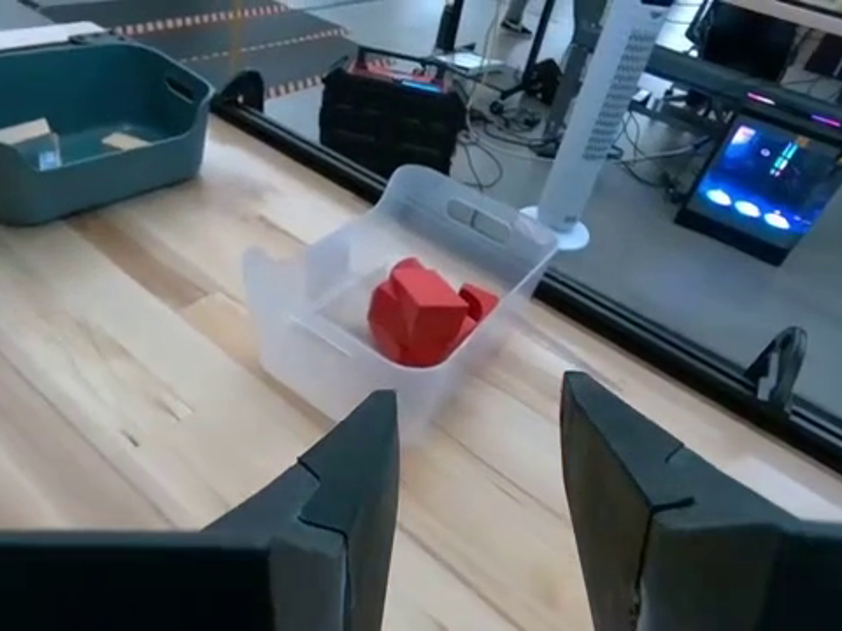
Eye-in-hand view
Question: camera to the red block at <434, 307> distance pls
A) 5 in B) 13 in C) 8 in
Answer: B)

Question: For the red block at <434, 307>, is its width over 0.67 in?
A) No B) Yes
Answer: B)

